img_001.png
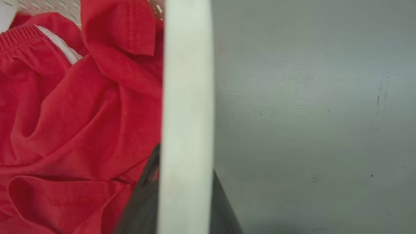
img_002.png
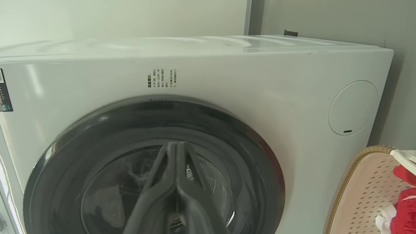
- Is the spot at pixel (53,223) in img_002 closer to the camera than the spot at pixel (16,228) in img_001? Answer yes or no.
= no
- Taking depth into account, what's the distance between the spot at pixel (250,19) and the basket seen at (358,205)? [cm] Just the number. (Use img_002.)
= 77.8
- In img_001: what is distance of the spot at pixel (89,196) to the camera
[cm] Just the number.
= 15.1
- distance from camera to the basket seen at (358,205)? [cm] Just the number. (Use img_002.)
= 47.9
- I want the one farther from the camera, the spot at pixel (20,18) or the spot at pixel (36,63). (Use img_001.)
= spot at pixel (20,18)
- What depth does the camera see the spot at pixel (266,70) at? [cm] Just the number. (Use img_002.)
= 43.9
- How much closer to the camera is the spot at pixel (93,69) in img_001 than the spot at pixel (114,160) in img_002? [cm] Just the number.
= 27.8
